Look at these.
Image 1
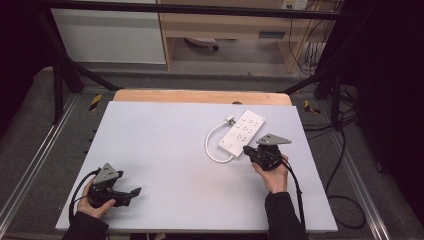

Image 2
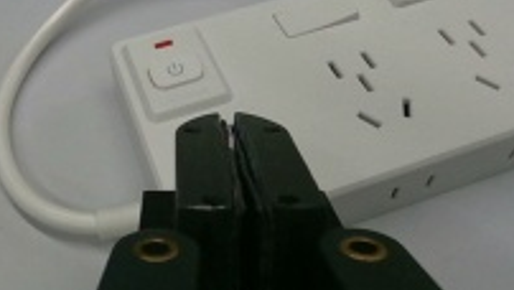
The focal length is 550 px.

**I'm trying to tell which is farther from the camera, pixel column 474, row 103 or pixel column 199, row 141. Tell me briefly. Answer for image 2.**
pixel column 474, row 103

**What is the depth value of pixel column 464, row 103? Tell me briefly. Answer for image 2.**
Looks like 7.4 inches.

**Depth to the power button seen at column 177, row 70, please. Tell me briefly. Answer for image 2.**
Maybe 7.4 inches.

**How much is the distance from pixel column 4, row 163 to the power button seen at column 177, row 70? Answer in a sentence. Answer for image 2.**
It comes to 2.7 inches.

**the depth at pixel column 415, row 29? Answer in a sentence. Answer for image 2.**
I'd estimate 8.2 inches.

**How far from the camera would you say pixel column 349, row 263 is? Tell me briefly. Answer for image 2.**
Estimated at 2.8 inches.

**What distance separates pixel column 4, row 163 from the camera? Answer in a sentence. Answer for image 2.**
The depth is 7.3 inches.

